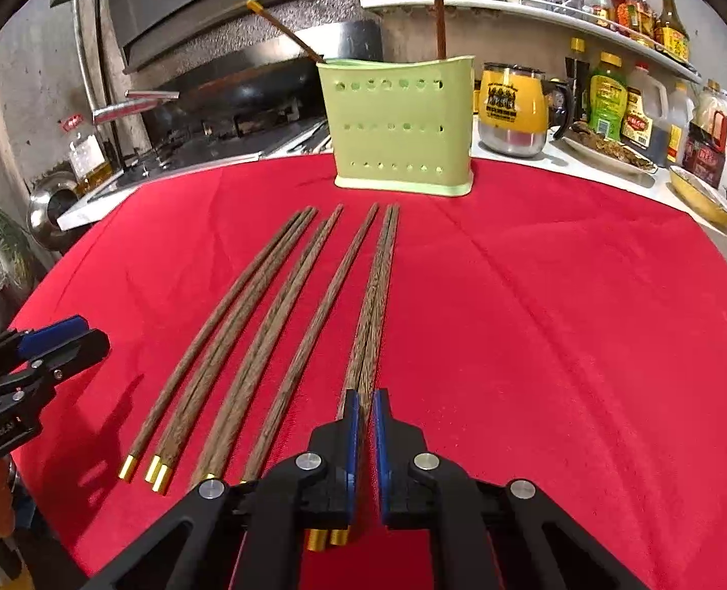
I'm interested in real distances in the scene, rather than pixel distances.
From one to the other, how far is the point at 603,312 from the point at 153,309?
324mm

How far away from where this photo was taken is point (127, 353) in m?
0.176

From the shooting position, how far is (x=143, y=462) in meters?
0.117

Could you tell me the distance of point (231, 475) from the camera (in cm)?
11.4

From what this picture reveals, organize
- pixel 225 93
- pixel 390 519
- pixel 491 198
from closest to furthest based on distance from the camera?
pixel 390 519
pixel 491 198
pixel 225 93

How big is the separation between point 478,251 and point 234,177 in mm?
347

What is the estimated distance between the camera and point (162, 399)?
5.59 inches

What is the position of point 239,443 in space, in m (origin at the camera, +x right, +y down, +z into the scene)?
(-0.059, 0.069, 0.126)

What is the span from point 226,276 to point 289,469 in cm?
18.5

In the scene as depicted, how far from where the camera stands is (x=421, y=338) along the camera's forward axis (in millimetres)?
162

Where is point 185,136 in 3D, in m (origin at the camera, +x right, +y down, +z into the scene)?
(-0.545, -0.504, 0.764)

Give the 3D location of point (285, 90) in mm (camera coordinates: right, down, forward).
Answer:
(-159, -424, 529)

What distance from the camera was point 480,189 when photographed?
0.938 feet

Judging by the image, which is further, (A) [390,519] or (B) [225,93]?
(B) [225,93]

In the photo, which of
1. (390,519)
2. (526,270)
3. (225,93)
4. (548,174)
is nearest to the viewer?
(390,519)

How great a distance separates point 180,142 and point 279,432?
0.968 metres

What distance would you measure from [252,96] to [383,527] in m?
0.670

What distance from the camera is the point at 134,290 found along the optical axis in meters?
0.231

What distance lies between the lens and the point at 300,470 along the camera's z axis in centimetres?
6.7

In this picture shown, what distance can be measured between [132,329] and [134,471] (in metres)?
0.120

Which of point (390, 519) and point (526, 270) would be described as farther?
point (526, 270)

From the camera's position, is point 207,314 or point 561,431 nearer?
point 561,431

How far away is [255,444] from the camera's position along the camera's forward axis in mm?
120
